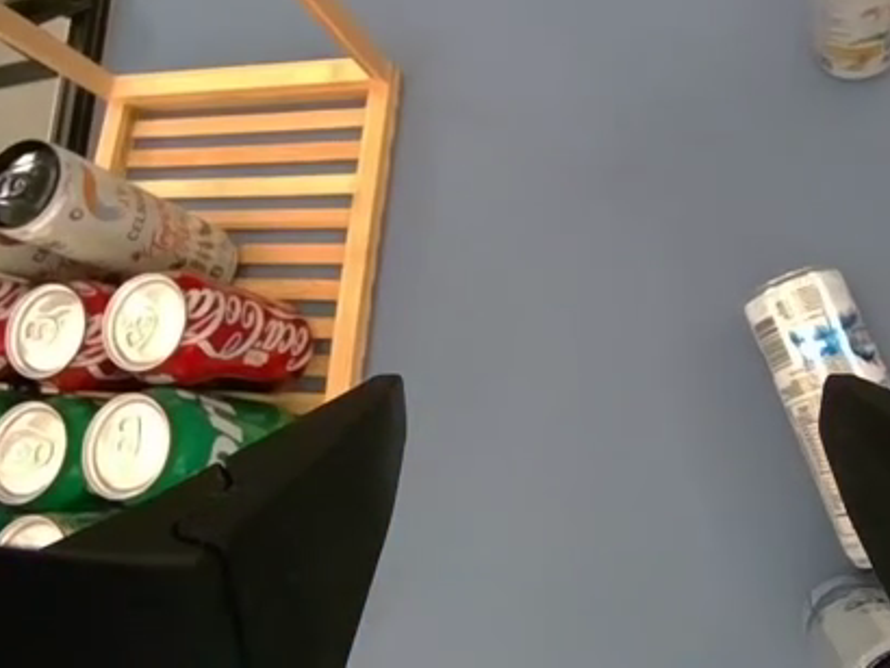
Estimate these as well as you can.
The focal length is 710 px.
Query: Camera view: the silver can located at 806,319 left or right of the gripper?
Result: right
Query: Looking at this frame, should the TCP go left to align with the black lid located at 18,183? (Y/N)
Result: Y
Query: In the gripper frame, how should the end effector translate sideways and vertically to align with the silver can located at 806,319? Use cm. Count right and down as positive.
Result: (12.5, 8.9)
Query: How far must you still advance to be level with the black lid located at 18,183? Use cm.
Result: 28.3
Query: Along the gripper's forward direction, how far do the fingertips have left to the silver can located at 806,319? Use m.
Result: 0.247
